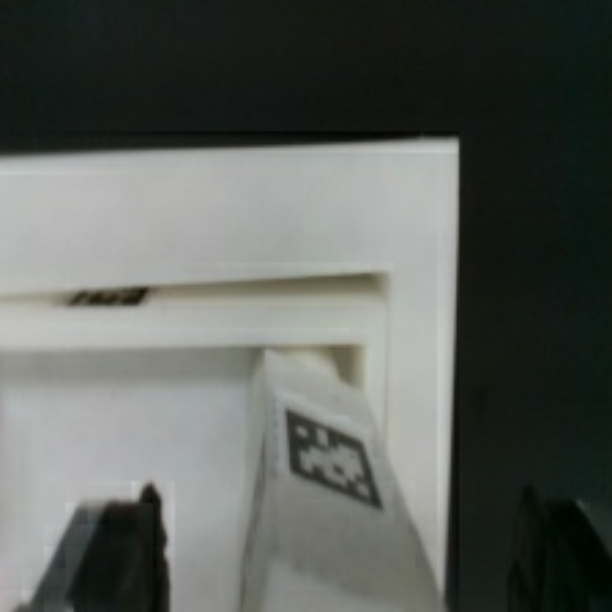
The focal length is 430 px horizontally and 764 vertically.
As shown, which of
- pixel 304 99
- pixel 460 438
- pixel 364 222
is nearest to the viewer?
pixel 364 222

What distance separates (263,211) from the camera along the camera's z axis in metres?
0.12

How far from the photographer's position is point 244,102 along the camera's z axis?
139mm

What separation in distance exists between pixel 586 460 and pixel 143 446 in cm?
16.6

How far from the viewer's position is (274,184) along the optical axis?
0.12 m

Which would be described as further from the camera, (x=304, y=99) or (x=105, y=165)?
(x=304, y=99)

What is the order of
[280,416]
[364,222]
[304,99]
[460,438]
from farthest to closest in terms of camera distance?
1. [460,438]
2. [304,99]
3. [364,222]
4. [280,416]

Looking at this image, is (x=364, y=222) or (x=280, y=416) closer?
(x=280, y=416)

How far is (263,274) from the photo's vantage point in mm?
118

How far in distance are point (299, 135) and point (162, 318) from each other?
0.06 metres

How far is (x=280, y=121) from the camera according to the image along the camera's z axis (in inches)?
5.53

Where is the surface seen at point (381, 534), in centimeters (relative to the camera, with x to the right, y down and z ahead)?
(1.3, 2.4, 8.0)

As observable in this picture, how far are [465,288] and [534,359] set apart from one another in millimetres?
32

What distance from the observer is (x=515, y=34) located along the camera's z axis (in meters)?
0.14

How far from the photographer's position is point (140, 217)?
0.371ft

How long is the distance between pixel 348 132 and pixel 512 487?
0.10m

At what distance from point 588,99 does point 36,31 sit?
0.18m

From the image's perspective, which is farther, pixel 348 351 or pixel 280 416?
pixel 348 351

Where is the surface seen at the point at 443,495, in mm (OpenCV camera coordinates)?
(41, 33, 132)

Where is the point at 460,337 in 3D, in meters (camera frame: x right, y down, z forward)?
(0.054, 0.007, 0.157)

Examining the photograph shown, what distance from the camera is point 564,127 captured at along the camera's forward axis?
151 millimetres

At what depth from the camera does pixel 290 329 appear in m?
0.12

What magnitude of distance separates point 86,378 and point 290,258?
0.246 ft
